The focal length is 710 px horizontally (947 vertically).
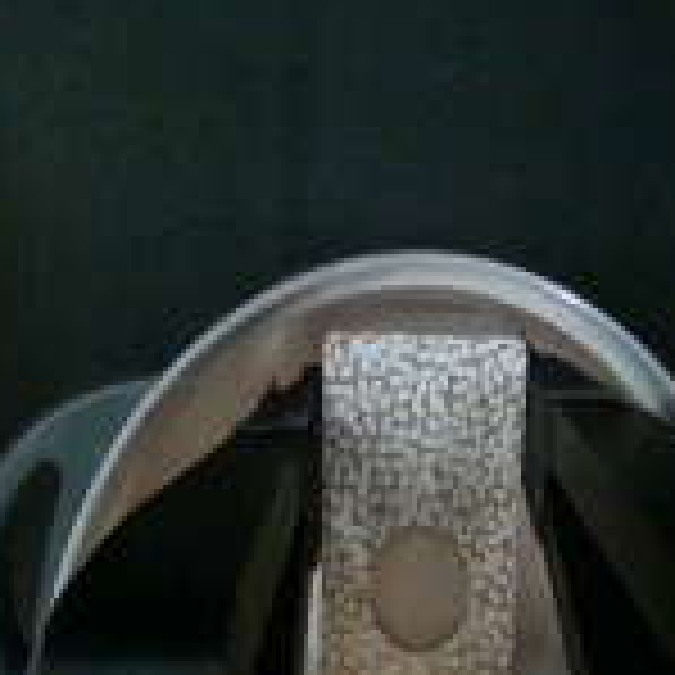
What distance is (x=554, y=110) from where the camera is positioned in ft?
0.485

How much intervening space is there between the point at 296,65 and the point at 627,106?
0.232ft

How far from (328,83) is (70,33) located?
2.25 inches

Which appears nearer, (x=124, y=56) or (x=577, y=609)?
(x=577, y=609)

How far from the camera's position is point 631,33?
0.475 ft

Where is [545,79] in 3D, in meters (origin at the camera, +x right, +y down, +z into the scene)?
(0.044, -0.041, 0.147)

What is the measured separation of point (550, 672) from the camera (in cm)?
15.6

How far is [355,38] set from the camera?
150mm

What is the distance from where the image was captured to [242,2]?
15.2cm

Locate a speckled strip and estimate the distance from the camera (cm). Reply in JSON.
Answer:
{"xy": [414, 455], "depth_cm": 12.5}

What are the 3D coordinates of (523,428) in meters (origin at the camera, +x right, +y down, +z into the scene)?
(0.033, 0.012, 0.126)

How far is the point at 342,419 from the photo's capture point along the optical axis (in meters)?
0.125

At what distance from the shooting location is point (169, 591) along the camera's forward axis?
7.8 cm

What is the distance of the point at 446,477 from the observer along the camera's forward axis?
0.125 meters

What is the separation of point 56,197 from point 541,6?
11.0 cm

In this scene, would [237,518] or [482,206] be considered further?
[482,206]

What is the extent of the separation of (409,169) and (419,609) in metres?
0.068

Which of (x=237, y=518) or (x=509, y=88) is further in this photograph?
(x=509, y=88)
